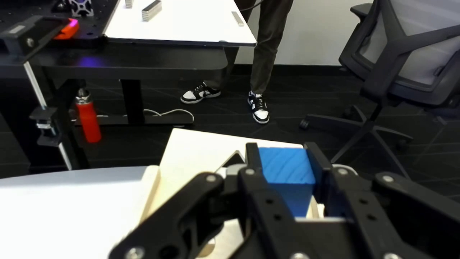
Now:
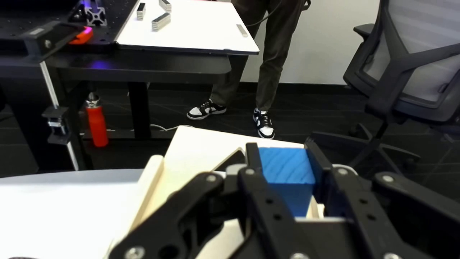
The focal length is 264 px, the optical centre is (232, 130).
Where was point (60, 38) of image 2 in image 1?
[44, 34]
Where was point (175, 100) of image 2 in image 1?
[168, 84]
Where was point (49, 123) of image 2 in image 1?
[38, 125]
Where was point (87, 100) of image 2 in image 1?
[76, 97]
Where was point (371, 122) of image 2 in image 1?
[366, 103]
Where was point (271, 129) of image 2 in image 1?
[265, 112]
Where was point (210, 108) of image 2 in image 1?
[204, 92]
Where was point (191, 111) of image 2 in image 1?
[185, 95]
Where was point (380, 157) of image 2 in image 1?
[374, 139]
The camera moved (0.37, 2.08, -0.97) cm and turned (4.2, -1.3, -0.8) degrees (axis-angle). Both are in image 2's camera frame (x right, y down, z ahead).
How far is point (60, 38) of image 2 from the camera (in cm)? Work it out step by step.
Same point in image 1: (44, 34)
Lens distortion: small
With the camera's turn undone = (44, 34) rotated by (-4.2, 1.3, 0.8) degrees = (58, 54)
Shift in y = 54 - 38 = 16 px
Pixels from centre = 54 - 130 = -76 px
Depth = (focal length × move down - pixels from centre × move ahead) / shift = (264 × 2.08 - (-76) × (-0.97)) / 16 = (549.12 - 73.72) / 16 = 475.4 / 16 = 29.7 cm
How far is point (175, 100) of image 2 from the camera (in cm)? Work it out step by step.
Same point in image 1: (168, 84)
Lens distortion: small
With the camera's turn undone = (168, 84) rotated by (-4.2, 1.3, 0.8) degrees = (175, 103)
Shift in y = 103 - 100 = 3 px, too small to triangulate
Estimated depth ≈ 189.1 cm
